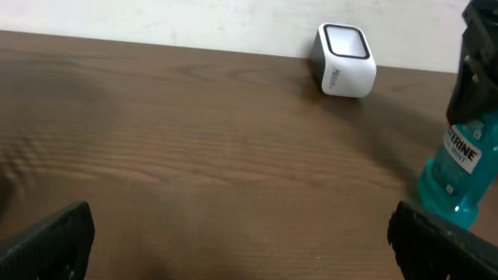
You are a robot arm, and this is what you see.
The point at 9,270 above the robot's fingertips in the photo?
No.
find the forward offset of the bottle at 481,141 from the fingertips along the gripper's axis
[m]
0.148 m.
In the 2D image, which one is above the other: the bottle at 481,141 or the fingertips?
In the 2D image, the bottle at 481,141 is above the fingertips.
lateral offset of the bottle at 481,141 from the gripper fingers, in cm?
Approximately 20.3 cm to the right.
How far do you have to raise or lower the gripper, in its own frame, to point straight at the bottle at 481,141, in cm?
Go 6.5 cm down.
